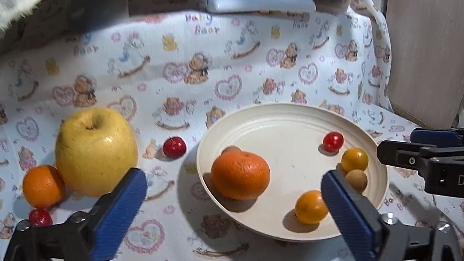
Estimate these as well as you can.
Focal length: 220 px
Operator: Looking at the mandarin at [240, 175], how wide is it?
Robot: ~49 mm
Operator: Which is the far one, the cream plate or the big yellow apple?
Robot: the cream plate
